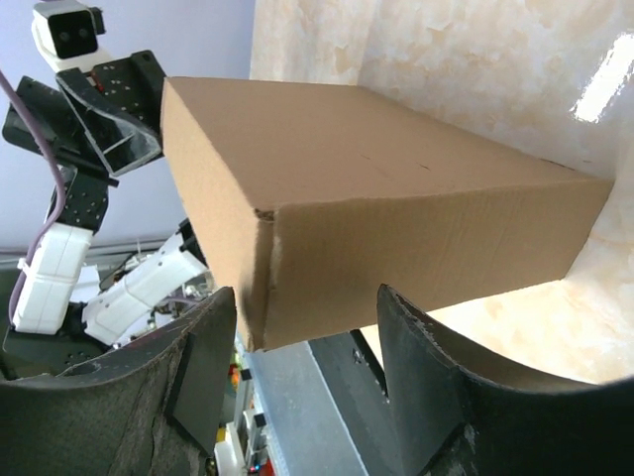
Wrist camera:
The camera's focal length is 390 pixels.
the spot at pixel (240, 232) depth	0.13 meters
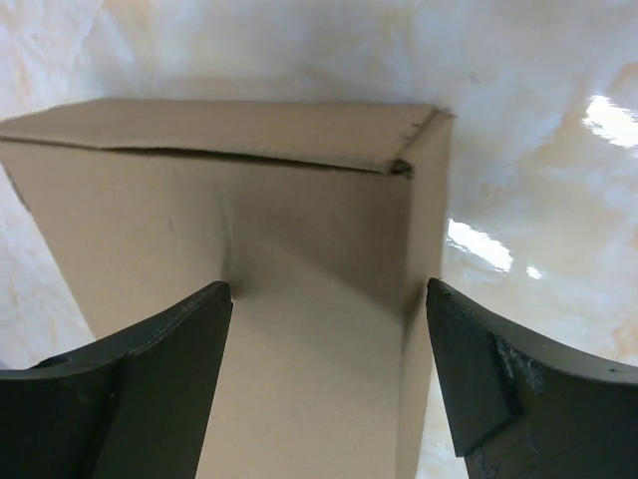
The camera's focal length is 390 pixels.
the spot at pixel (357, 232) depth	0.12 meters
